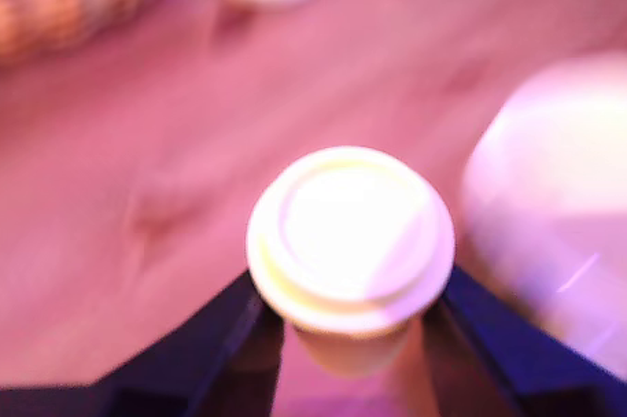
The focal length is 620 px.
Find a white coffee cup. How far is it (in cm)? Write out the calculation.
Pixel: (349, 233)
Edge pixels: (284, 318), (423, 179)
Span in pixels = √((423 - 284)² + (318 - 179)²) = 197 px
True span ≈ 3.3 cm
Depth = focal length × true span / span in pixels = 620 × 3.3 / 197 = 10.4 cm
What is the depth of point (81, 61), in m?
0.34
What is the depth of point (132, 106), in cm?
31.0
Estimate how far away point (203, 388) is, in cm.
8.0
